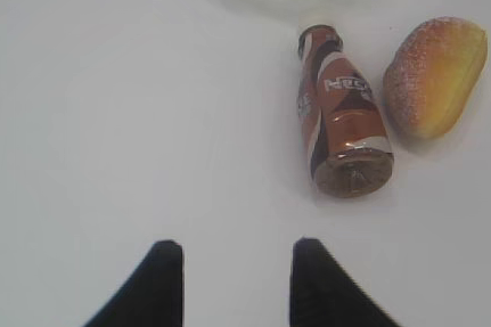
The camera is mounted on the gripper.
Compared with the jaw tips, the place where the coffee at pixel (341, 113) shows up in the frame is higher.
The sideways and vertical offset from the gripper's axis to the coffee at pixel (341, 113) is 7.5 cm right and 5.1 cm down.
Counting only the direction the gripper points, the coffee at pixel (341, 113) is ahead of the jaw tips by 26.7 cm.
